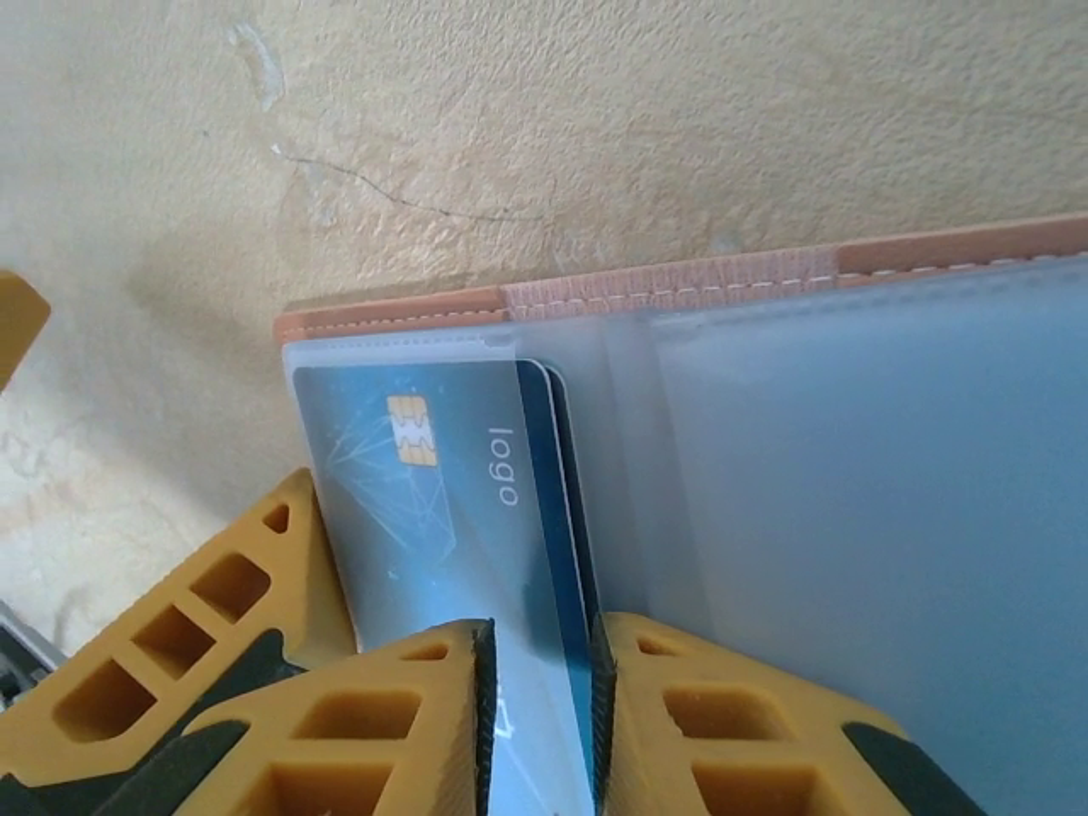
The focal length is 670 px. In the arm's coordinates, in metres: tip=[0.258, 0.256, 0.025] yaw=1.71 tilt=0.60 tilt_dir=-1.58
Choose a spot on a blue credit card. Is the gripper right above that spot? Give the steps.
Blue credit card: pixel (436, 458)
Going straight down, the gripper lands at: (553, 636)
Error right in the image ≈ -0.022 m
Error up in the image ≈ 0.022 m
Image right, in the arm's axes = (cos(yaw), sin(yaw)) = (cos(1.71), sin(1.71)) = (-0.139, 0.990)
Image up, in the arm's axes = (-sin(yaw), cos(yaw)) = (-0.990, -0.139)
Move = error right × image right + error up × image up = -0.022 × (-0.139, 0.990) + 0.022 × (-0.990, -0.139) = (-0.019, -0.025) m
Target = tip + move = (0.258, 0.256) + (-0.019, -0.025) = (0.239, 0.231) m
Distance to move = √((-0.019)² + (-0.025)²) = 0.031 m
Lined up (within 0.02 m)? 0.031 ≥ 0.02, so no
